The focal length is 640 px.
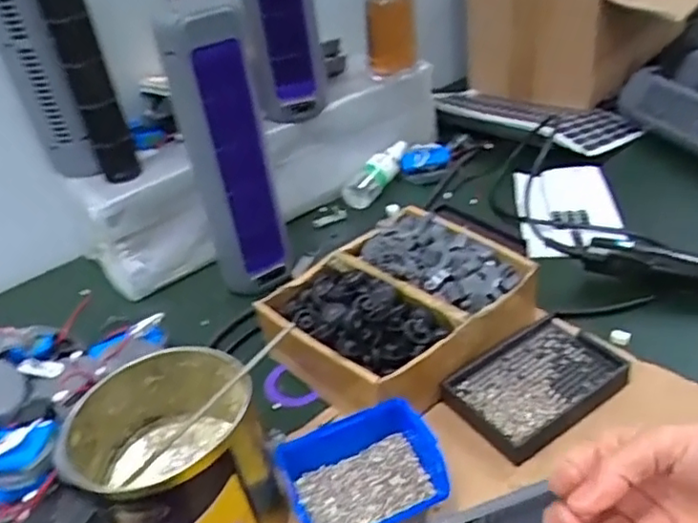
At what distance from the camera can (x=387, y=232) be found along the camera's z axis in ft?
2.147

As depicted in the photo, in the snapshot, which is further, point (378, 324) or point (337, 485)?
point (378, 324)

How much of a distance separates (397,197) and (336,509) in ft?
1.639

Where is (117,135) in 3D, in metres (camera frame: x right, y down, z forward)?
(-0.250, -0.136, 0.689)

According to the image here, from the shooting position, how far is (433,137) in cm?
99.6

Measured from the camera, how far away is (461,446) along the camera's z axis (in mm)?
509

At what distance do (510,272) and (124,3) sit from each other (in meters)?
0.532

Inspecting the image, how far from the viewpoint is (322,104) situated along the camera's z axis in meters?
0.830

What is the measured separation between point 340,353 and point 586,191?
0.532 m

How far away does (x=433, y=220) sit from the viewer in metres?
0.639

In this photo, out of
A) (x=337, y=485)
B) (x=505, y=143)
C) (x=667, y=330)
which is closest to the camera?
(x=337, y=485)

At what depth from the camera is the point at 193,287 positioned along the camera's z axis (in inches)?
29.55

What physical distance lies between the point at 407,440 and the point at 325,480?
0.230 ft

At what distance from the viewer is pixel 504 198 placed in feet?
2.688

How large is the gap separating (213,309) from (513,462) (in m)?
0.392

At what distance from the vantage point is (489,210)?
2.597ft

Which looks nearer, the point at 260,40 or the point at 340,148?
the point at 260,40

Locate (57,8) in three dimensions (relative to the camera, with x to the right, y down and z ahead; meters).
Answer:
(-0.284, -0.248, 0.622)

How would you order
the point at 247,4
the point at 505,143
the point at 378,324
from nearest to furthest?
1. the point at 378,324
2. the point at 247,4
3. the point at 505,143

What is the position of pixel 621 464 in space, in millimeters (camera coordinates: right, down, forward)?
(136, 102, 318)

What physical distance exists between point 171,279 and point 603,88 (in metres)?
1.301

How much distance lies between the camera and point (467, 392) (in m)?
0.533

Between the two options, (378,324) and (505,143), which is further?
(505,143)
